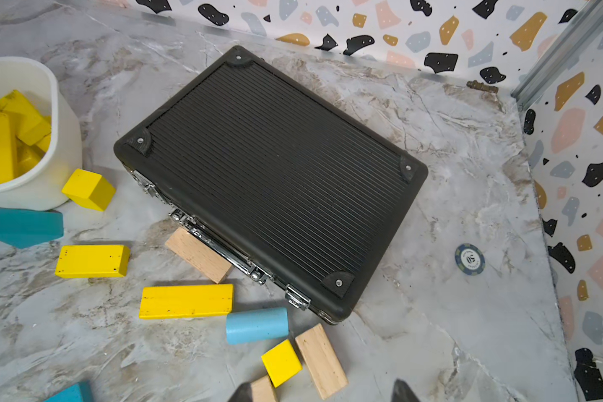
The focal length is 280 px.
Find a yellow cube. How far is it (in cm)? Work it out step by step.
Location: (280, 361)
Endpoints: (267, 370), (296, 356)
Span in pixels = √((296 - 267)² + (370 - 356)²) = 32 px
Physical span ≈ 3.0 cm
Depth = focal length · physical span / span in pixels = 280 · 3.0 / 32 = 26.2 cm
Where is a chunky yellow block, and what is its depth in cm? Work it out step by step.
Location: (177, 301)
Endpoints: (140, 303), (232, 299)
Span in pixels = √((232 - 140)² + (303 - 299)²) = 92 px
Physical span ≈ 9.0 cm
Depth = focal length · physical span / span in pixels = 280 · 9.0 / 92 = 27.4 cm
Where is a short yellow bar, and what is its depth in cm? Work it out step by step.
Location: (84, 261)
Endpoints: (92, 245), (92, 277)
Span in pixels = 277 - 245 = 32 px
Physical span ≈ 3.2 cm
Depth = focal length · physical span / span in pixels = 280 · 3.2 / 32 = 28.0 cm
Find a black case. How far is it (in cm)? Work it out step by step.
Location: (277, 179)
Endpoints: (160, 107), (384, 251)
Span in pixels = √((384 - 160)² + (251 - 107)²) = 266 px
Physical span ≈ 28.9 cm
Depth = focal length · physical span / span in pixels = 280 · 28.9 / 266 = 30.4 cm
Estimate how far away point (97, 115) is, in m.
0.373
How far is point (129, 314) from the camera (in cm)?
29.4
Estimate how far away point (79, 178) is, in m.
0.309
